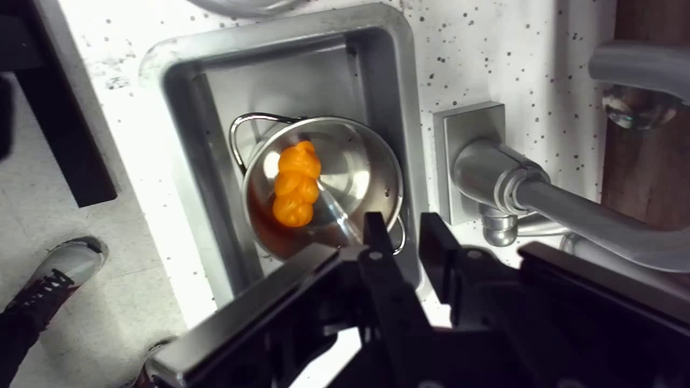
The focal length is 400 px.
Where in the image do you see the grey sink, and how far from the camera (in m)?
[286, 81], 0.304 m

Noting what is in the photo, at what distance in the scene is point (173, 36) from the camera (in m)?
0.251

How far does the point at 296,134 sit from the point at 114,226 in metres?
0.715

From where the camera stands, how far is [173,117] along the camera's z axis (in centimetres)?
26.3

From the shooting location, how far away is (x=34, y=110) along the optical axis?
2.395 feet

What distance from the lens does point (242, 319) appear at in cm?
9.3

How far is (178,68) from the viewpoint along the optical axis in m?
0.259

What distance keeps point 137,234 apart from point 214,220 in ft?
2.233

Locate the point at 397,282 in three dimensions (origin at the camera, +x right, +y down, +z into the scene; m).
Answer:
(0.014, 0.023, 0.105)

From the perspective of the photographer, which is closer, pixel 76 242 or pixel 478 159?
pixel 478 159

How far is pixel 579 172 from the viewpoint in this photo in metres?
0.369

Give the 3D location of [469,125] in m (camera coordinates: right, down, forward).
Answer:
(0.100, -0.056, 0.319)

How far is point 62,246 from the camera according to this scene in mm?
827

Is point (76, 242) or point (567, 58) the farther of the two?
point (76, 242)

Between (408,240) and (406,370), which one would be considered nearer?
(406,370)

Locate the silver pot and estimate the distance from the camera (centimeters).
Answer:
[371,161], 33.7 centimeters

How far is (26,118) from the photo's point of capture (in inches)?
29.46

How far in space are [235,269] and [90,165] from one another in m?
0.631

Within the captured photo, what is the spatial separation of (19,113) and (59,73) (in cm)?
11.8
